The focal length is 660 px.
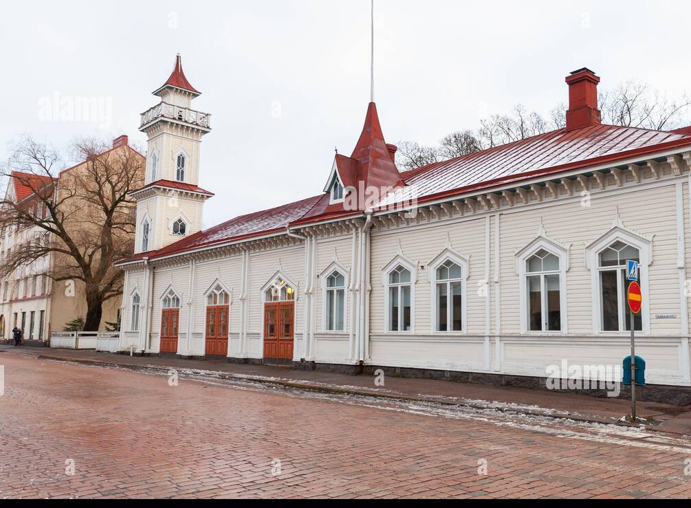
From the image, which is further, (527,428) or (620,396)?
(620,396)

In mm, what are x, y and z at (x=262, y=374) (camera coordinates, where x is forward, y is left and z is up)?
(21391, 2641, -3855)

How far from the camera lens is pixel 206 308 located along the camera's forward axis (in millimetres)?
30683

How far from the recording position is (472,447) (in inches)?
351

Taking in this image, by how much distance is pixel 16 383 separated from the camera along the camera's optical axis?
60.4 feet

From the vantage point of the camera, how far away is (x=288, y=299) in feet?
83.3

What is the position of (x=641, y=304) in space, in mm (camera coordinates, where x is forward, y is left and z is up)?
(14237, -6515, -1106)

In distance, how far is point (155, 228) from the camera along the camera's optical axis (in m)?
37.9

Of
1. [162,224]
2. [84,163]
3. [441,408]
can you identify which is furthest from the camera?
[84,163]

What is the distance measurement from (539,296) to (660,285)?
3.21 meters

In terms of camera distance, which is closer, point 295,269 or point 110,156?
point 295,269

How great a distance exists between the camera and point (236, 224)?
34092mm

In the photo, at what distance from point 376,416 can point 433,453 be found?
374 centimetres

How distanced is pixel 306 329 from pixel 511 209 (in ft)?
31.3

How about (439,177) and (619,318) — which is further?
(439,177)

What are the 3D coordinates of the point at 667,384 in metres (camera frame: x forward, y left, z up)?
(13.51, -6.70, -2.72)

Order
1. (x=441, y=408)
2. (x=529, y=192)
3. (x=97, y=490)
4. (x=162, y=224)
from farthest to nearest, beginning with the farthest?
(x=162, y=224), (x=529, y=192), (x=441, y=408), (x=97, y=490)

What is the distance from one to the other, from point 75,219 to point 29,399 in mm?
38226

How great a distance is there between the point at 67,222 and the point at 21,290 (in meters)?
15.3

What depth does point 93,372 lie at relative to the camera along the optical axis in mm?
23908

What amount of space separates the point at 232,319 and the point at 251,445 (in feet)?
65.2

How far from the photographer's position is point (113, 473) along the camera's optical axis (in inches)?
284

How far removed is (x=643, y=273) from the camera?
46.9ft
